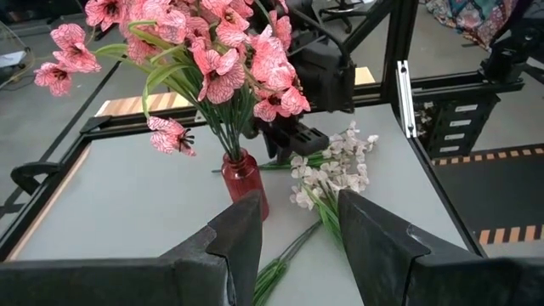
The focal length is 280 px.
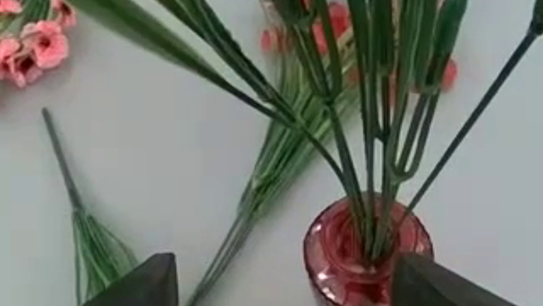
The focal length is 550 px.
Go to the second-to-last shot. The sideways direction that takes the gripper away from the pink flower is right.
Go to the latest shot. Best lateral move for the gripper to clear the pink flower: right.
